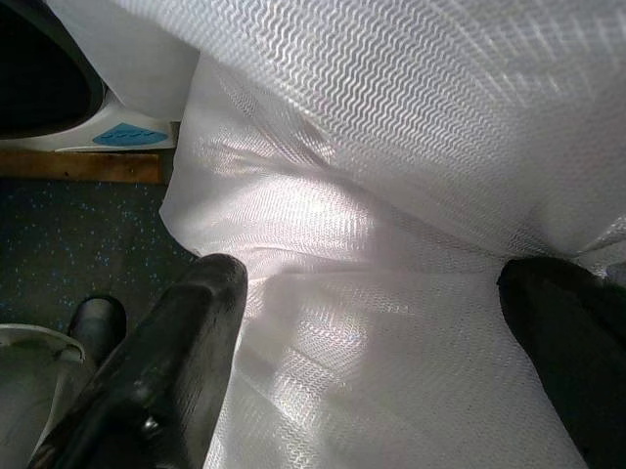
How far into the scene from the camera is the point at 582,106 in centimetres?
6.0

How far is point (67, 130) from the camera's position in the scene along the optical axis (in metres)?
0.547

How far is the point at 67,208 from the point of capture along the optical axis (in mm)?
586

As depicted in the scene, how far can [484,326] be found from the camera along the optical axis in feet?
0.337

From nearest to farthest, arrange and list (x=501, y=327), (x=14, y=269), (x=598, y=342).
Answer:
(x=598, y=342)
(x=501, y=327)
(x=14, y=269)

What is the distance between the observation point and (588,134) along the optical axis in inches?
2.44

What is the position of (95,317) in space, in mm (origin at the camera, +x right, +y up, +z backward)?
(-313, -121, -554)

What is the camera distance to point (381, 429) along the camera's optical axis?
0.344 feet

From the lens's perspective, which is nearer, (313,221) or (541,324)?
(541,324)

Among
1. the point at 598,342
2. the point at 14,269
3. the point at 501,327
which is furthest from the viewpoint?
the point at 14,269

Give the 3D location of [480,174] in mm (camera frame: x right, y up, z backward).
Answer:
(31, 11, -74)

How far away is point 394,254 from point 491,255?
0.027 m

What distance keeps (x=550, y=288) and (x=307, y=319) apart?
0.229ft

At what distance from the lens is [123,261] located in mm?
595

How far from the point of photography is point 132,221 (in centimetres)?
60.3

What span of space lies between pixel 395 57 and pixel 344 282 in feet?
0.249

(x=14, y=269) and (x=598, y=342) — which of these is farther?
(x=14, y=269)

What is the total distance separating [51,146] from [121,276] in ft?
0.781

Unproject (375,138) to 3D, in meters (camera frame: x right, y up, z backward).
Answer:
(0.011, 0.017, -0.072)

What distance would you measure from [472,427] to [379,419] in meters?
0.024

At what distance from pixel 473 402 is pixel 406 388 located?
1.7 centimetres

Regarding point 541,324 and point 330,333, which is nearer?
point 541,324

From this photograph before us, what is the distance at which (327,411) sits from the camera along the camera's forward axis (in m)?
0.112
